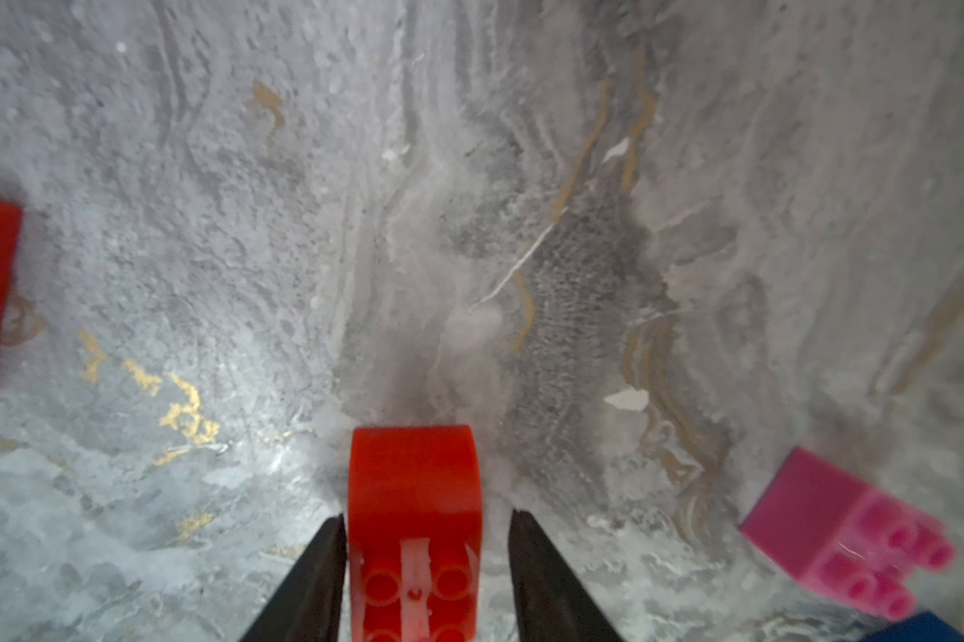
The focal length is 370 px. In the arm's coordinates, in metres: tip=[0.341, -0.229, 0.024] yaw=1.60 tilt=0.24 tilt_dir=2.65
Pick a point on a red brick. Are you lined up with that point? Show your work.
Red brick: pixel (414, 519)
Spot straight below the gripper: (428, 529)
Gap right in the picture ≈ -0.005 m
Gap up in the picture ≈ 0.014 m
Picture right, in the arm's axes = (cos(yaw), sin(yaw)) = (cos(1.60), sin(1.60)) = (-0.029, 1.000)
Picture up, in the arm's axes = (-sin(yaw), cos(yaw)) = (-1.000, -0.029)
Move = gap right · picture right + gap up · picture up = -0.005 · (-0.029, 1.000) + 0.014 · (-1.000, -0.029) = (-0.014, -0.005) m
Goal = tip + move = (0.341, -0.229) + (-0.014, -0.005) = (0.327, -0.234) m
Length of the move = √((-0.014)² + (-0.005)²) = 0.015 m
Lined up (within 0.02 m)? 0.015 < 0.02, so yes
